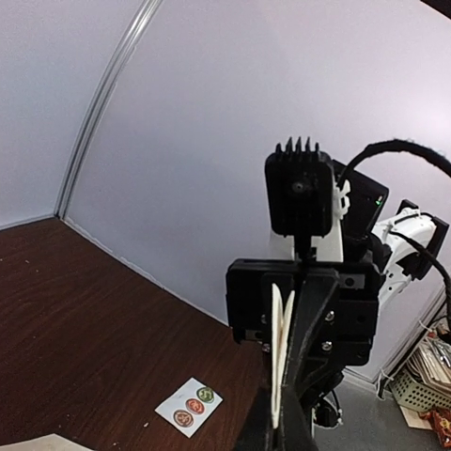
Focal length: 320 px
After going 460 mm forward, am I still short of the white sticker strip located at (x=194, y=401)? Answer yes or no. no
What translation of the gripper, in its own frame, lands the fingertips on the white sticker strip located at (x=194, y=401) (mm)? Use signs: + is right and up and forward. -131, -348, 240
